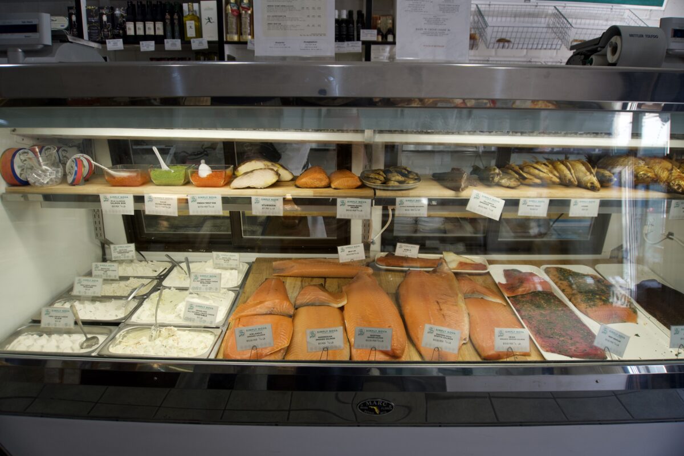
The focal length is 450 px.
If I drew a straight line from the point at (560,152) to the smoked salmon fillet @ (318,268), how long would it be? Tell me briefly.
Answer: The distance from the point at (560,152) to the smoked salmon fillet @ (318,268) is 1.01 m.
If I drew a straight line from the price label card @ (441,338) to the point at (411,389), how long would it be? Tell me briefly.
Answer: The distance from the price label card @ (441,338) to the point at (411,389) is 0.20 m.
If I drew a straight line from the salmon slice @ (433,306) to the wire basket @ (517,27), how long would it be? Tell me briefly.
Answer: The distance from the salmon slice @ (433,306) to the wire basket @ (517,27) is 2.48 m.
